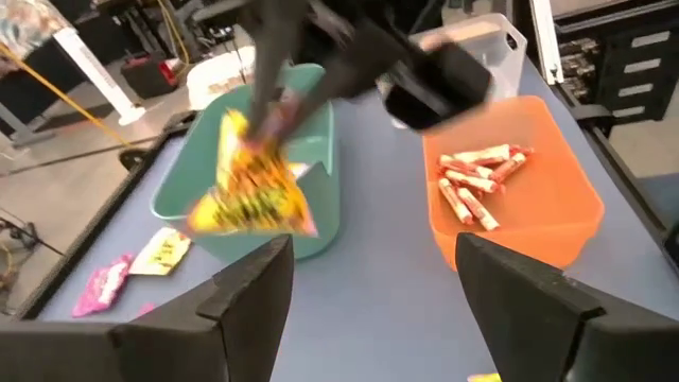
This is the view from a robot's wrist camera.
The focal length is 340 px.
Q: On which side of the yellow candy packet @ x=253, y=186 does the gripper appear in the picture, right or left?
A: Right.
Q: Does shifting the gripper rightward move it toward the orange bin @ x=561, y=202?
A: Yes.
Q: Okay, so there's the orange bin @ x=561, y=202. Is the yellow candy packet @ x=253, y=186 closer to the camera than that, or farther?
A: Closer.
